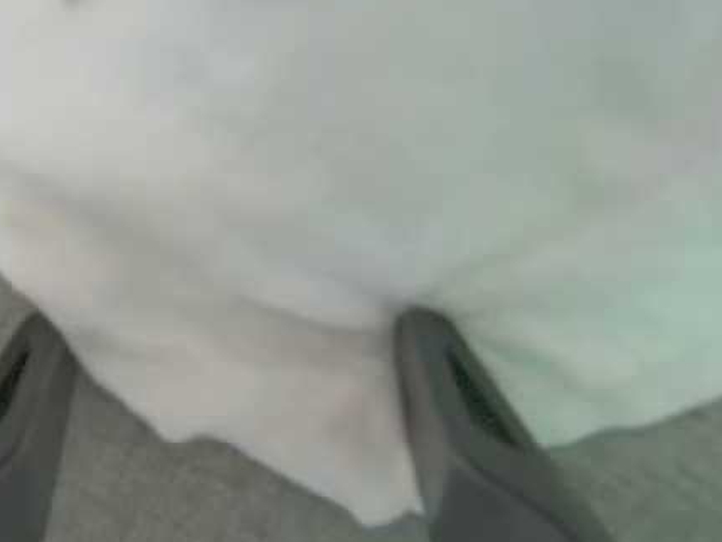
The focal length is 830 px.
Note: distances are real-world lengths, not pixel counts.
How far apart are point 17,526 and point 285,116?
4.9 cm

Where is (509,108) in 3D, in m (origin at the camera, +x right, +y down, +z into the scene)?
(0.013, -0.015, 0.080)

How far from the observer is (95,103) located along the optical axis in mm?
75

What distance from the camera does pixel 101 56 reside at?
0.07 m

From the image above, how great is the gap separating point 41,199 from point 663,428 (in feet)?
0.23

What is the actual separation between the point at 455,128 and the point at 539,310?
2.2 centimetres

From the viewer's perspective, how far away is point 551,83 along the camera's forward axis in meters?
0.08

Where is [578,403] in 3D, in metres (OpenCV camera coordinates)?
(0.023, 0.014, 0.093)

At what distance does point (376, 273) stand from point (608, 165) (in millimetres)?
24

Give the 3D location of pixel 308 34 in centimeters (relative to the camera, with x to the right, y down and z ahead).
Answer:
(-0.5, -2.2, 7.6)

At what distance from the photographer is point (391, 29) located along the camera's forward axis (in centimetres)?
7.6

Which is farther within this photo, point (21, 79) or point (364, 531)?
point (364, 531)

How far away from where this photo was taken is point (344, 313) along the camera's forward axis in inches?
3.52

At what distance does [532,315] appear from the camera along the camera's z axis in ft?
0.29

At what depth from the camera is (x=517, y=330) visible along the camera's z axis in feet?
0.30

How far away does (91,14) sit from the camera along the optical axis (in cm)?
7.3

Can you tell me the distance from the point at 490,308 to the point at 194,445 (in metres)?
0.04

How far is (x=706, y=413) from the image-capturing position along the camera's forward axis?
91mm
